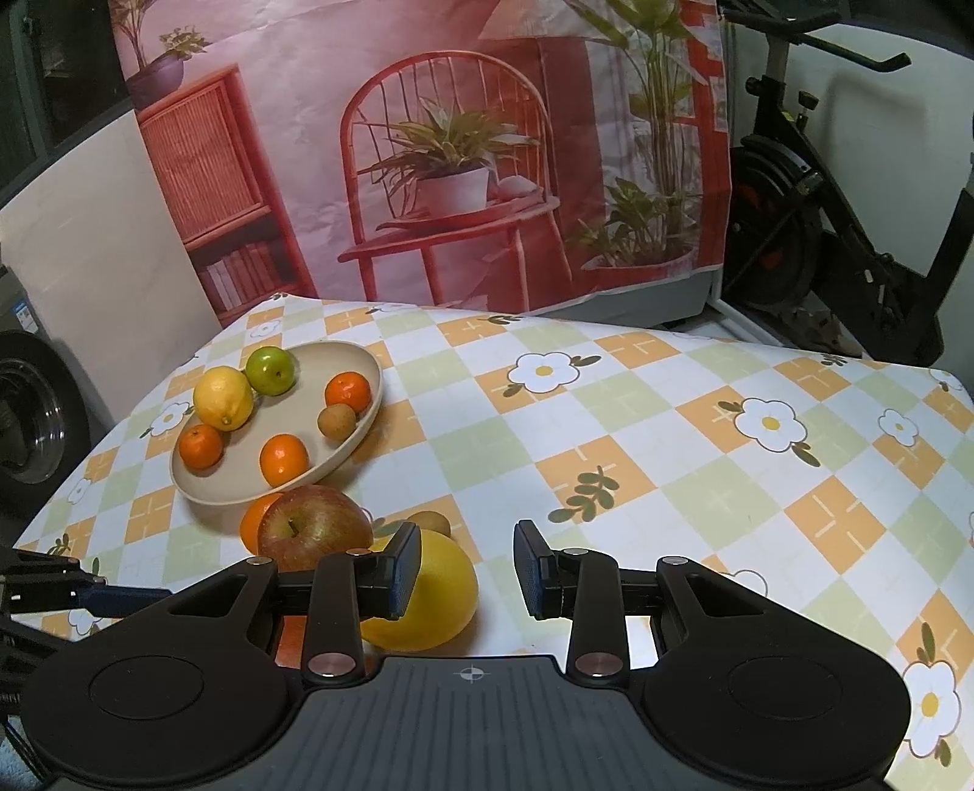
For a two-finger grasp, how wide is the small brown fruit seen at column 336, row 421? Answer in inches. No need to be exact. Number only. 1
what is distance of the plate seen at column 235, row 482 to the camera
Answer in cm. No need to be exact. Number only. 32
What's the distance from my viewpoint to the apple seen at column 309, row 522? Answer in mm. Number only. 212
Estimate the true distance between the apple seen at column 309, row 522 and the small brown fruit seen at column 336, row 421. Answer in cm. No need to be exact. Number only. 12
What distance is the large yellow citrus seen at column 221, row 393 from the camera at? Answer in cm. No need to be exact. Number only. 34
